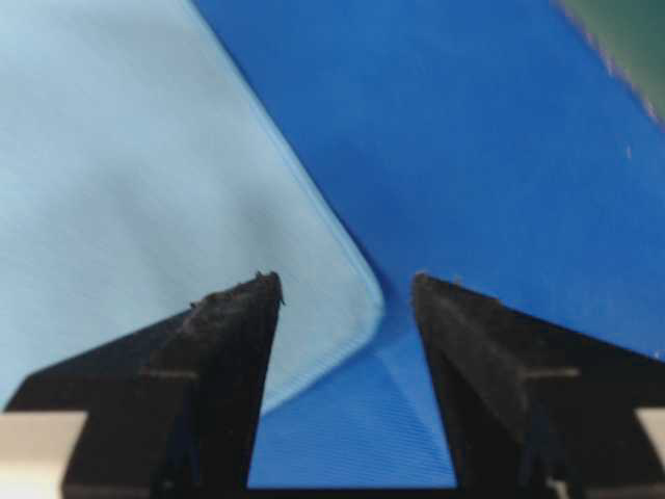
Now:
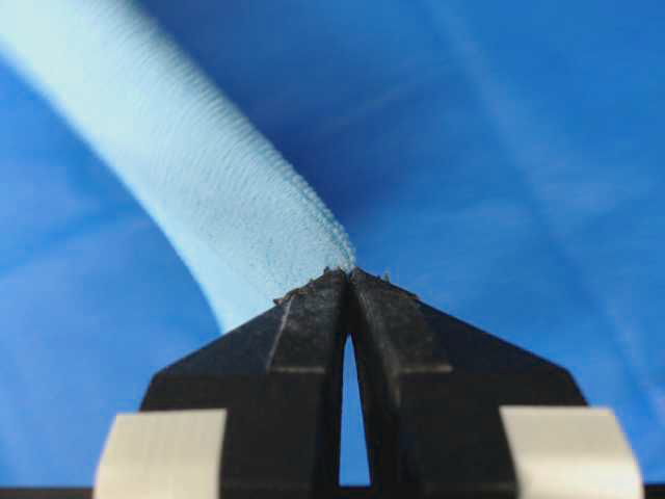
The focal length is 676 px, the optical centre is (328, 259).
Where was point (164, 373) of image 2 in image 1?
on the gripper
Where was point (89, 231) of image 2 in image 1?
out of view
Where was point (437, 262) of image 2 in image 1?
hidden
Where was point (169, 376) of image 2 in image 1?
on the gripper
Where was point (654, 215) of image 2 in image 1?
hidden
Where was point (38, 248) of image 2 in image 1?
out of view
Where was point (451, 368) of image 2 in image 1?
on the gripper
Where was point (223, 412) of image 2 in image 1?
on the gripper
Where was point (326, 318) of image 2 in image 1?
on the gripper
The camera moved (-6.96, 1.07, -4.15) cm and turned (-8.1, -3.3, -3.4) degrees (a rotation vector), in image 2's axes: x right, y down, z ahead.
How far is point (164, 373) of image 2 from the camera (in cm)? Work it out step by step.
Match in image 1: it moves with the camera, so can't triangulate
Depth by eye ≈ 8.8 cm
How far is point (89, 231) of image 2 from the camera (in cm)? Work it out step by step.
Match in image 1: out of view, so can't triangulate
Depth by eye ≈ 31.9 cm
